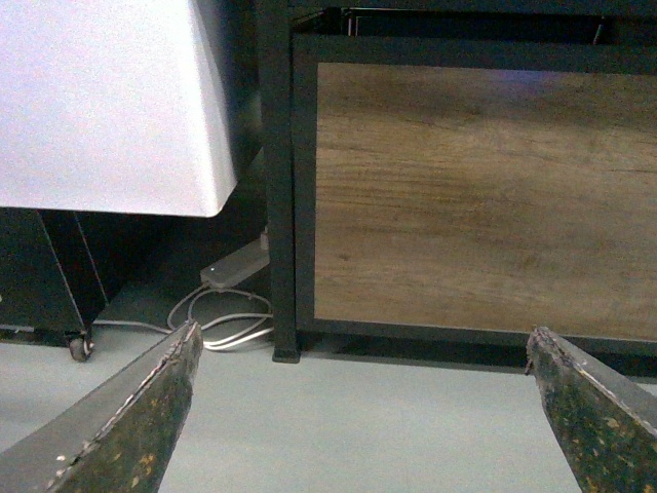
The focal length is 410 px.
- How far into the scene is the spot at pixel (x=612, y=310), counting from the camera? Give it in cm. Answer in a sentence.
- The camera's distance to the spot at pixel (x=612, y=310) comes out to 61.1 cm.
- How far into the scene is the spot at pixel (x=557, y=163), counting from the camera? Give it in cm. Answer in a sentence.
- The camera's distance to the spot at pixel (x=557, y=163) comes out to 49.7 cm.
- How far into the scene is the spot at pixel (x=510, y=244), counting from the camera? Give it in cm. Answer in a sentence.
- The camera's distance to the spot at pixel (x=510, y=244) comes out to 56.5 cm.
